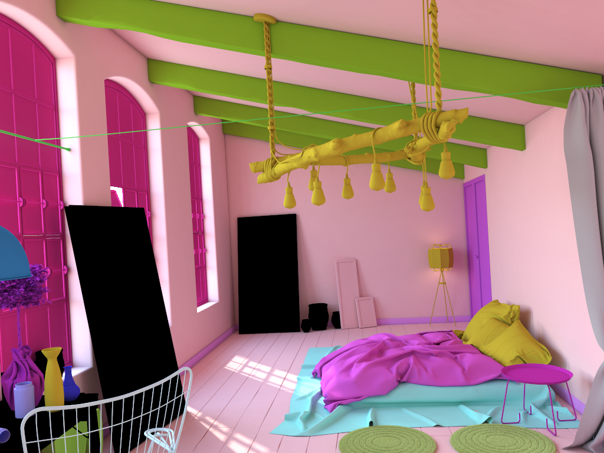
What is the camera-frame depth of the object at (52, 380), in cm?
327.1
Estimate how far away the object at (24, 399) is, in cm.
321.8
